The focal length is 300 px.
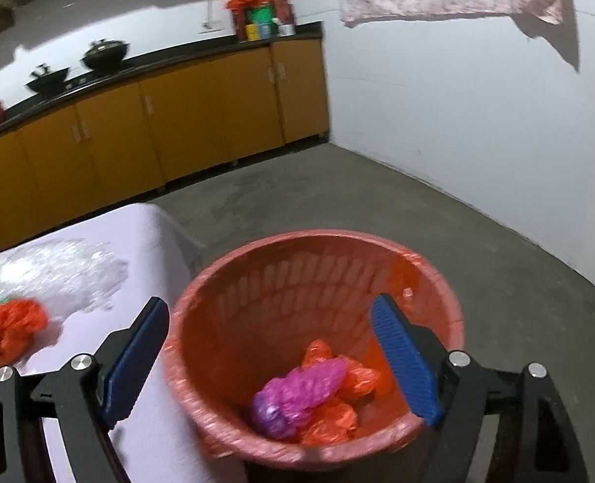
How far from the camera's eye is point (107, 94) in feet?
3.913

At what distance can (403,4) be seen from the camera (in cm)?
100.5

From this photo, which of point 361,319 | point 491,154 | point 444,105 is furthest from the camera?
point 444,105

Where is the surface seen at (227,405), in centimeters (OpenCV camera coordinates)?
(-7.3, 18.2, 29.0)

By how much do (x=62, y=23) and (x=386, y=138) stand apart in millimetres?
2249

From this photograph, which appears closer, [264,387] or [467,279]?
[264,387]

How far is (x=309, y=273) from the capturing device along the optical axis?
39.3 centimetres

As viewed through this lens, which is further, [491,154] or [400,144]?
[400,144]

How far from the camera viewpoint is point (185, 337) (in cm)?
26.3

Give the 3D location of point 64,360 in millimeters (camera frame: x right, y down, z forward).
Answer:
(-232, 129, 223)

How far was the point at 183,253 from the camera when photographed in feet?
1.865

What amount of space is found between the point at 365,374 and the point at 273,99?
1670 millimetres

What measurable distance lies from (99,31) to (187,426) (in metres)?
2.245

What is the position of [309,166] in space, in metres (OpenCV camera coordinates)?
(0.075, -0.444, 1.765)

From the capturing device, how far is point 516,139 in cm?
88.9

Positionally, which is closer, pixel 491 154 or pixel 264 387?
pixel 264 387

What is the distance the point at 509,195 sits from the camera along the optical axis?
1.022 metres

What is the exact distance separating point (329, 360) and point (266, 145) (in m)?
1.644

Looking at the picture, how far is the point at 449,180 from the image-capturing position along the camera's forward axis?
129.9 centimetres

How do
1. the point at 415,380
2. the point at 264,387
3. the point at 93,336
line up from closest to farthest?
the point at 415,380 → the point at 93,336 → the point at 264,387

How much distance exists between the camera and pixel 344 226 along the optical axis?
4.075 feet

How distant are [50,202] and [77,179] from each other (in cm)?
22.7

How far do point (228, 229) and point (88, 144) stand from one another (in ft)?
3.013
